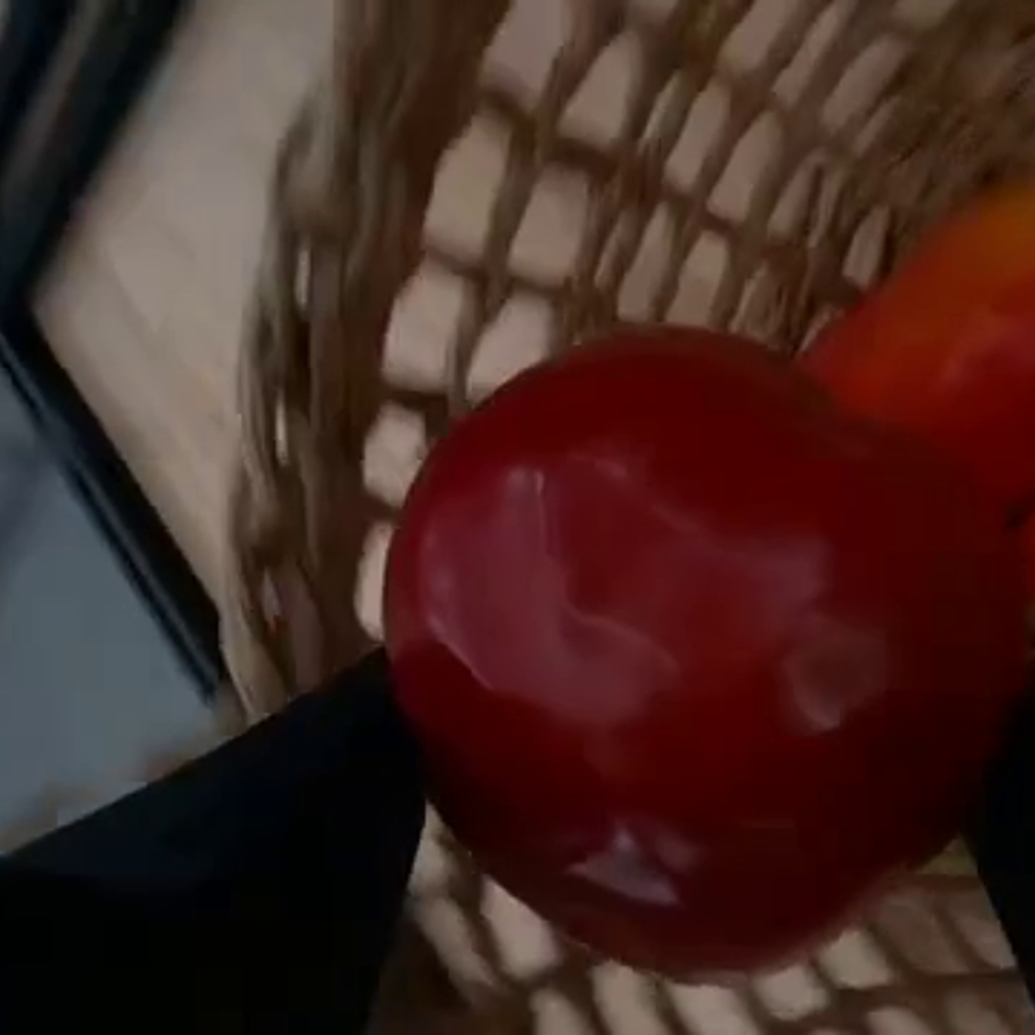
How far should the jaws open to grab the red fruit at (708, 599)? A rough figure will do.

Something like 58 millimetres.

